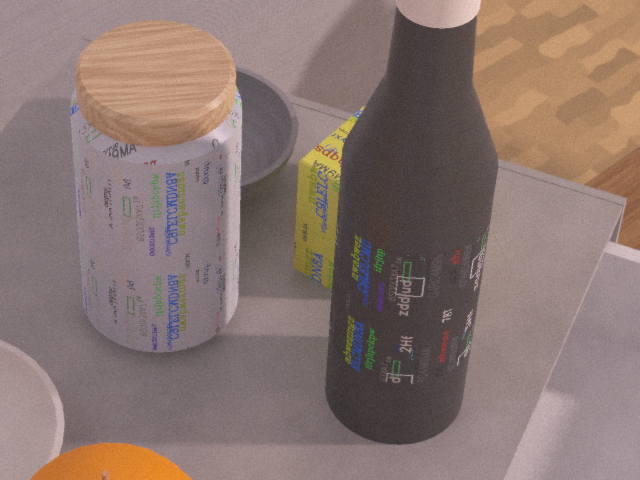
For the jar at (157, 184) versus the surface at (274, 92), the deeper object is the surface at (274, 92).
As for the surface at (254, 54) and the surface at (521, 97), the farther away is the surface at (521, 97).
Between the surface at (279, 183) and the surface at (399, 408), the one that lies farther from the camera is the surface at (279, 183).
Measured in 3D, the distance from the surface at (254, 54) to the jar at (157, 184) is 80 centimeters.
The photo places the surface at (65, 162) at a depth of 92 centimeters.
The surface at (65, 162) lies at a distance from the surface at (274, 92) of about 11 centimeters.
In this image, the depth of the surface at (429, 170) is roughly 70 centimeters.
